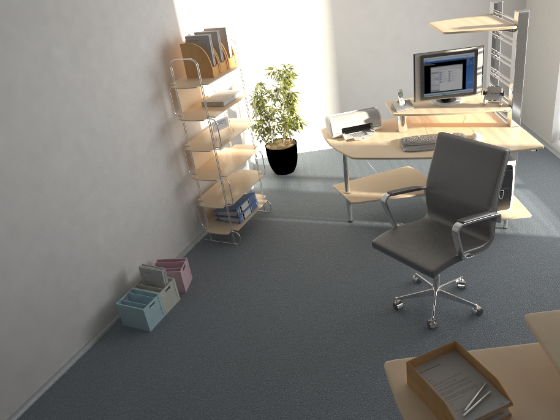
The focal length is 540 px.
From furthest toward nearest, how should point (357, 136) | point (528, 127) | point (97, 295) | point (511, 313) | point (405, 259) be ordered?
point (528, 127), point (357, 136), point (97, 295), point (511, 313), point (405, 259)

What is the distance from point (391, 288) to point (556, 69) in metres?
2.87

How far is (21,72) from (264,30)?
3020 millimetres

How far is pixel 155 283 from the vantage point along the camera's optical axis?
3906mm

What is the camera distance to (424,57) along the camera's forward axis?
13.6 feet

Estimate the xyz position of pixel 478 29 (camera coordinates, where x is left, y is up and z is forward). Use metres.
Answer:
(-1.40, 1.28, 3.87)

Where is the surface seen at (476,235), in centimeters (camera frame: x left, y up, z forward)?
(-120, -16, 333)

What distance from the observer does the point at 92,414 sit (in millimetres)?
3150

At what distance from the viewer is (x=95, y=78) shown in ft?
11.6

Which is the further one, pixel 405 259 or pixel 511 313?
pixel 511 313

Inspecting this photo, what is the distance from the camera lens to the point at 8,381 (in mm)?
3154

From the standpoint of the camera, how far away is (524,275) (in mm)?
3722

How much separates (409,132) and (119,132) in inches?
87.4

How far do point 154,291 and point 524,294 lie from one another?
2526 mm

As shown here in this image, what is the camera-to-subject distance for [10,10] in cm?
296

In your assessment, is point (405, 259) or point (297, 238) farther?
point (297, 238)

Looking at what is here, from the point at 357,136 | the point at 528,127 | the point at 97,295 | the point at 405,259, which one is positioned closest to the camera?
the point at 405,259

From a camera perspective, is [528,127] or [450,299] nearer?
[450,299]

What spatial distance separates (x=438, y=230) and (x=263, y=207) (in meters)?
2.05

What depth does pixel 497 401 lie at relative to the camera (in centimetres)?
188

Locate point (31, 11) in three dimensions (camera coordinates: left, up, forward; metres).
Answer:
(1.40, 1.11, 3.07)

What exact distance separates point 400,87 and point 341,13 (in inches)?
40.2

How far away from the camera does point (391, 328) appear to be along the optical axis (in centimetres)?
344
